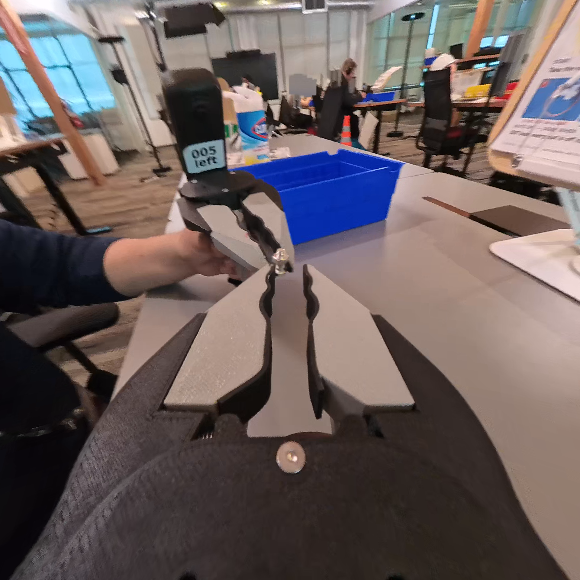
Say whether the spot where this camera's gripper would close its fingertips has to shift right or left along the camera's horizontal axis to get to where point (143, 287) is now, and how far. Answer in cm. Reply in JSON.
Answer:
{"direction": "left", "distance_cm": 21.3}

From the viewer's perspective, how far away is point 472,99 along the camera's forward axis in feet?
7.59

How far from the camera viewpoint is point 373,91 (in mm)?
4044

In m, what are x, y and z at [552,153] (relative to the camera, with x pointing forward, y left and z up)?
(0.264, -0.285, 0.148)

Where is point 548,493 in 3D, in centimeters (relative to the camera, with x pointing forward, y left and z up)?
(15.4, -16.3, -12.9)

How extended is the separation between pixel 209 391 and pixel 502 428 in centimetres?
23.1

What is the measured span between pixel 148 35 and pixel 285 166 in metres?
6.64

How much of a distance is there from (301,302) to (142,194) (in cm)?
425.8

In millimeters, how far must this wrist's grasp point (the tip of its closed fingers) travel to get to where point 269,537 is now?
126

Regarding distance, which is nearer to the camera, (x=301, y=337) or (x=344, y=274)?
(x=301, y=337)

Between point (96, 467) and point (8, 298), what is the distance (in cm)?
41.6

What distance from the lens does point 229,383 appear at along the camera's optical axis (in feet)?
0.22

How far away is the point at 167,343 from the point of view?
0.08m

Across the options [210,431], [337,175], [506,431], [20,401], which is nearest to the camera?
[210,431]

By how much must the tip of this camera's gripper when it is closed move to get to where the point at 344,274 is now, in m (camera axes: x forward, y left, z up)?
(0.205, -0.080, 0.008)

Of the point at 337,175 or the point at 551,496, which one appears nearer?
the point at 551,496

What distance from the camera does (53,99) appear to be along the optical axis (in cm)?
347.5

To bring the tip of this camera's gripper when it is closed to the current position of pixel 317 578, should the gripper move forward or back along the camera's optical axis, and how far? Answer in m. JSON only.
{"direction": "back", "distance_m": 0.116}

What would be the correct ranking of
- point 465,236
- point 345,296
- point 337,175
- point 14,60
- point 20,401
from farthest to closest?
point 14,60 → point 337,175 → point 465,236 → point 20,401 → point 345,296

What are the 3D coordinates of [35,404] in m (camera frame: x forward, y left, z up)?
(0.254, 0.266, -0.120)

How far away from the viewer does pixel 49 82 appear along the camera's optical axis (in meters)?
3.44

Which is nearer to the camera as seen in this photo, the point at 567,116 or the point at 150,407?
the point at 150,407

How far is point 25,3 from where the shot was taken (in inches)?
139.73

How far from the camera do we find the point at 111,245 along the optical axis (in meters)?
0.35

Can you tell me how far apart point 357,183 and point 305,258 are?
15.1 centimetres

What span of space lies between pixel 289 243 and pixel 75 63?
24.813 feet

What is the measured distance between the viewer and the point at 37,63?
3311 mm
